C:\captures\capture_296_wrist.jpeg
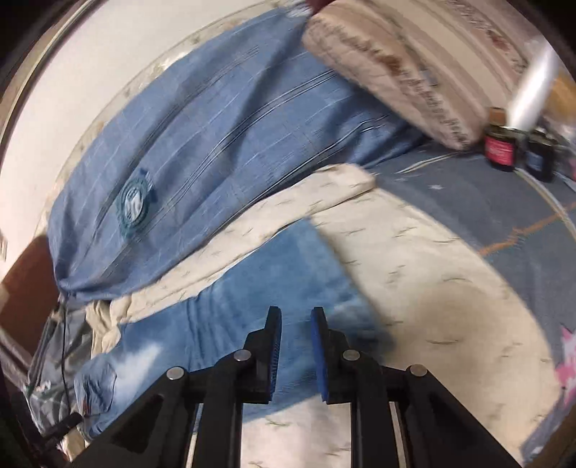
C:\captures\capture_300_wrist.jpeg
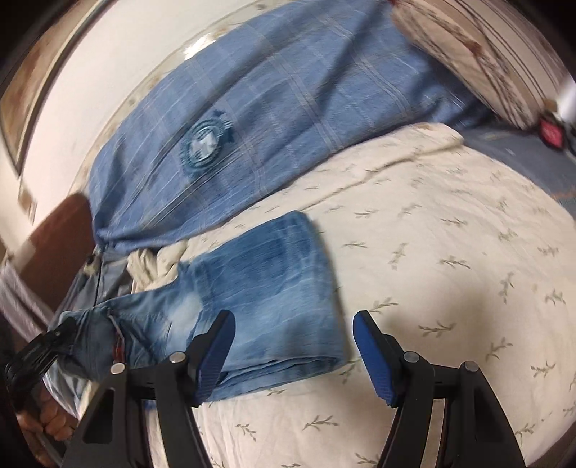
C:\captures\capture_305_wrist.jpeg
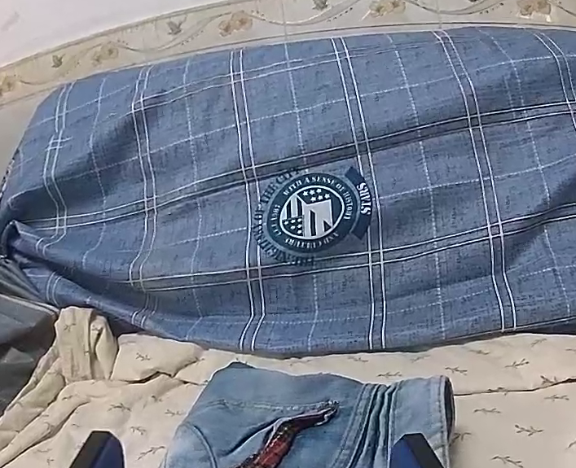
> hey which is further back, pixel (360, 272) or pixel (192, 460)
pixel (360, 272)
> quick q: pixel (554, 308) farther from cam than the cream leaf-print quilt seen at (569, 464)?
yes
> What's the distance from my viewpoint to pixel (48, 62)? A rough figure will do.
approx. 1.04 m
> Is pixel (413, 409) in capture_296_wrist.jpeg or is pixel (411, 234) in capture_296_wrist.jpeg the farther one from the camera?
pixel (411, 234) in capture_296_wrist.jpeg
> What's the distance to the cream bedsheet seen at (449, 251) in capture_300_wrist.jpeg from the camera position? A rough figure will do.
approx. 0.15 m
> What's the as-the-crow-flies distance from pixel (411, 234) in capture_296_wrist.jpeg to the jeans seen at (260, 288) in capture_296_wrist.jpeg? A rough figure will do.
approx. 0.16 m
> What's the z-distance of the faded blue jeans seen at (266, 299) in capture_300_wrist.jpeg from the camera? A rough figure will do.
approx. 0.21 m
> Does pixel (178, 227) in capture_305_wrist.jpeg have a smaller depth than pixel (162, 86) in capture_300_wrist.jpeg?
no
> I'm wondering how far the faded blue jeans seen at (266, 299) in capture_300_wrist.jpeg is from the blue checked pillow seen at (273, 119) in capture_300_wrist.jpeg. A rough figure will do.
approx. 0.36 m
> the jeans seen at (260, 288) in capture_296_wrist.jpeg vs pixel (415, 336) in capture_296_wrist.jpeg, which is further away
the jeans seen at (260, 288) in capture_296_wrist.jpeg
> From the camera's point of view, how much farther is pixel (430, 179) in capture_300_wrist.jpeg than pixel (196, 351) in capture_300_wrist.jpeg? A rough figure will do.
approx. 0.13 m
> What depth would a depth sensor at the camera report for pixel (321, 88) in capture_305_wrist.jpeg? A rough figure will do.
approx. 0.70 m
